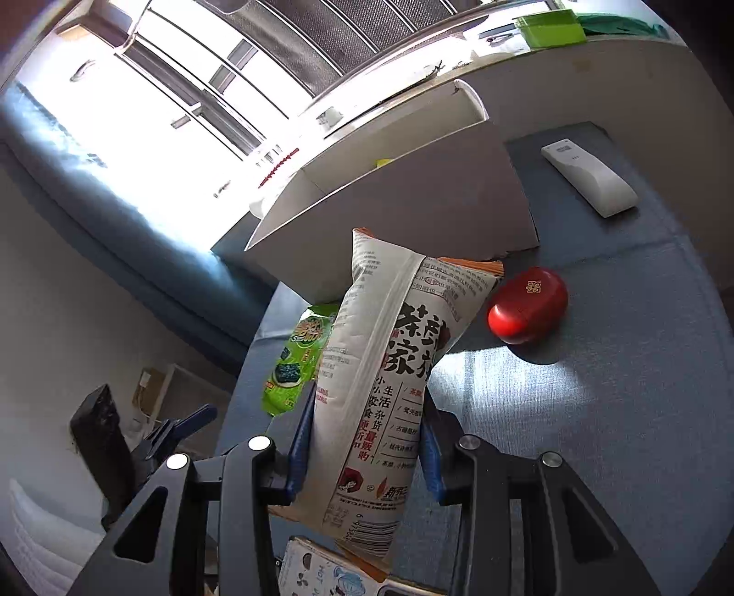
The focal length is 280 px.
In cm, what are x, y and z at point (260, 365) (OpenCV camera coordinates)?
(-14.3, 6.9, 38.0)

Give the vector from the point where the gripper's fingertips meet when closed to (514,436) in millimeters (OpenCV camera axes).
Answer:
(92, 36, 13)

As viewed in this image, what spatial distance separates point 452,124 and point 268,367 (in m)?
0.402

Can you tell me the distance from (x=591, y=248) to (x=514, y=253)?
70 mm

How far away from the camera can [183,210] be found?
637 millimetres

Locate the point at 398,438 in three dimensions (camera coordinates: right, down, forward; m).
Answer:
(0.012, 0.040, 0.087)

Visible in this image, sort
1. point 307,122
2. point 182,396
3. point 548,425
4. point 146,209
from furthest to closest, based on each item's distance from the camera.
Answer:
point 182,396
point 307,122
point 146,209
point 548,425

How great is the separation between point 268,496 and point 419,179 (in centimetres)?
19.9

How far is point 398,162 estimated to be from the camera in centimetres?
17.4

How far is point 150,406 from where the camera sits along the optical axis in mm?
746

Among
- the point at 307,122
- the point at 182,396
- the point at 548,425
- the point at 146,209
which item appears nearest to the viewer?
the point at 548,425

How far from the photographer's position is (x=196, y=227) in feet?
2.141

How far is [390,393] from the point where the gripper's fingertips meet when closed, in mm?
41

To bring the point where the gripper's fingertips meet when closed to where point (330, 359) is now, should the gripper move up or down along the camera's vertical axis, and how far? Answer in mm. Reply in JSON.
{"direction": "up", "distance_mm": 21}

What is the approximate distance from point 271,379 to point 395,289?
249 mm

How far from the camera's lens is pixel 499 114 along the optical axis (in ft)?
0.918

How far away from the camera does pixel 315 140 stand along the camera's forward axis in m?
0.585

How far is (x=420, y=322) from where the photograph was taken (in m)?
0.100

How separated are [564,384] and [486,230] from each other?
0.130 m

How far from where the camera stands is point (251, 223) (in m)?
0.575

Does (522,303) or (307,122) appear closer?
(522,303)

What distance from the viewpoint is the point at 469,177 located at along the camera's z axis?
167 mm

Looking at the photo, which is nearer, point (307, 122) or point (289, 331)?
point (289, 331)

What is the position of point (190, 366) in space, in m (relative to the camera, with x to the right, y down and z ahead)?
(-0.653, 0.189, 0.925)

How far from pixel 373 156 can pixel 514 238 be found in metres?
0.256

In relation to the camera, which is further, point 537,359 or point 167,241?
point 167,241

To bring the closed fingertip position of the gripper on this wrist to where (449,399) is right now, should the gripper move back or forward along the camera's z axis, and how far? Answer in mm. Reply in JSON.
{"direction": "forward", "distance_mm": 56}
